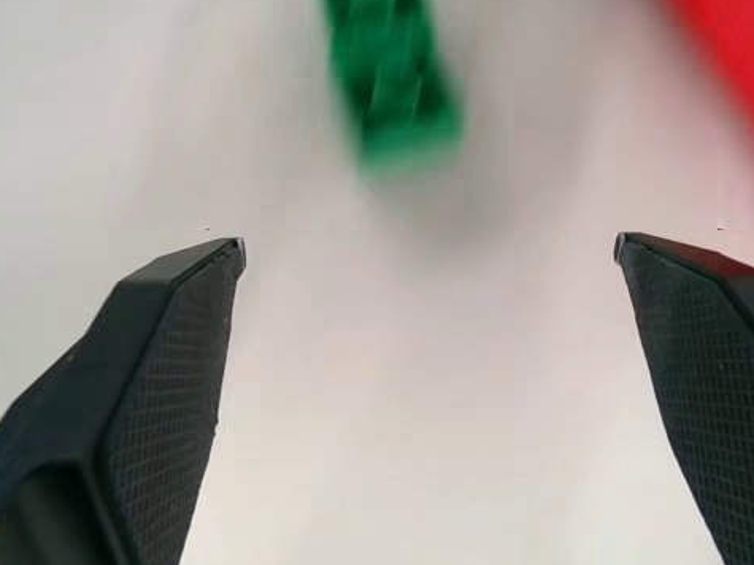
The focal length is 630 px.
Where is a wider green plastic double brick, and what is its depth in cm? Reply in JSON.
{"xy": [386, 62], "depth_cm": 18.9}
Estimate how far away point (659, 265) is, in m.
0.091
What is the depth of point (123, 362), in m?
0.064
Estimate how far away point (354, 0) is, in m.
0.194
